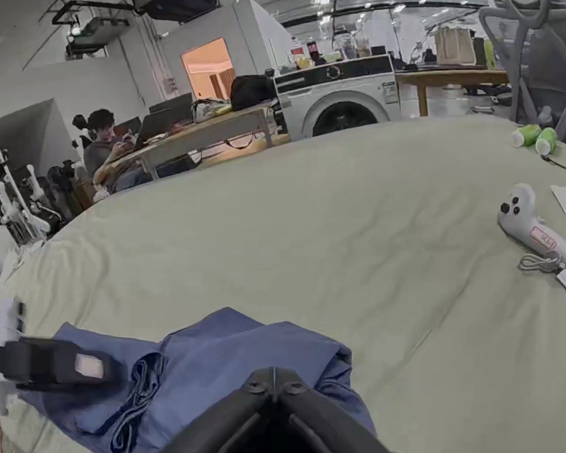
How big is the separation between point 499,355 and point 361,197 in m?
0.334

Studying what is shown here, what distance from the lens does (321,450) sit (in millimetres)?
59

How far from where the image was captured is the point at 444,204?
36.6 cm

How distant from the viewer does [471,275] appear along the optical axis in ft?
0.794

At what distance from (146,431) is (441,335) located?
257 millimetres

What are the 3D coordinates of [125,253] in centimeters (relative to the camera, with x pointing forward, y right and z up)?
(52.5, -34.3, -5.3)

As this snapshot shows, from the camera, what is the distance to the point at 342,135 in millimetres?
926

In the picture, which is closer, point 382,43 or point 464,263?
point 464,263

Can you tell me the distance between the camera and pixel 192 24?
493.3cm

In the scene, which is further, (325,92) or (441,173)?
(325,92)

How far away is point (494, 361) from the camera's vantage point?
6.21 inches

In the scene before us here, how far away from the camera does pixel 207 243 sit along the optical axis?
18.00 inches

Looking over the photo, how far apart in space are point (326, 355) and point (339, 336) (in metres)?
0.065

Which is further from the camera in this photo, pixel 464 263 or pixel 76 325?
pixel 76 325

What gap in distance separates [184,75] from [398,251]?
6.829 m

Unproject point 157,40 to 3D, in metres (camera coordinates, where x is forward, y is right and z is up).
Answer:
(5.045, -2.879, 4.506)

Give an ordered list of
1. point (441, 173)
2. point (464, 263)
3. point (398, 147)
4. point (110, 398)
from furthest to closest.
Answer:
point (398, 147) → point (441, 173) → point (464, 263) → point (110, 398)

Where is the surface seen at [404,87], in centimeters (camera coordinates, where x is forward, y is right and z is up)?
(116.8, 60.7, 70.7)

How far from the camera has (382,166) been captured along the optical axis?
22.08 inches

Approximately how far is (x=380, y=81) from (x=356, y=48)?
0.792 ft

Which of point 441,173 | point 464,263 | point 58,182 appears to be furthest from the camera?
point 58,182

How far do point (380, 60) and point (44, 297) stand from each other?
5.129ft

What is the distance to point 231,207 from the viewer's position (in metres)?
0.579
